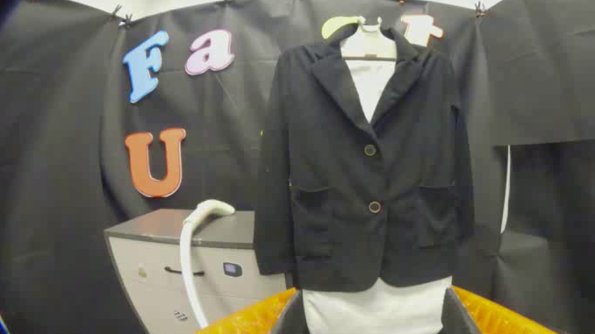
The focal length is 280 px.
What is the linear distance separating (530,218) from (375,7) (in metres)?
1.239

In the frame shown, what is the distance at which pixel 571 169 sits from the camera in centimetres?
61.7

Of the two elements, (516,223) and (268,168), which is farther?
(516,223)

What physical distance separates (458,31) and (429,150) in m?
0.912

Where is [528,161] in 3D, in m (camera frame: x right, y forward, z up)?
(0.886, 0.833, 0.038)

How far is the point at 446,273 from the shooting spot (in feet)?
1.736

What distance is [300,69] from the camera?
0.629 meters

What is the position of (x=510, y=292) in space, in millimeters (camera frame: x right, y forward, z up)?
(866, 833, -628)

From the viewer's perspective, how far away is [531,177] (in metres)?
0.820

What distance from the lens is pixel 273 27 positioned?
1.059 m

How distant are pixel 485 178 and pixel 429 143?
2.133 ft

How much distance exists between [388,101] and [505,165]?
795 millimetres

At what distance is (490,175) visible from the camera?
96.8cm

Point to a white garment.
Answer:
[377,312]

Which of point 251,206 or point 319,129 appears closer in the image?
point 319,129

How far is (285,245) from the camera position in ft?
1.970

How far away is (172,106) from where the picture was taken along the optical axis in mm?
1092
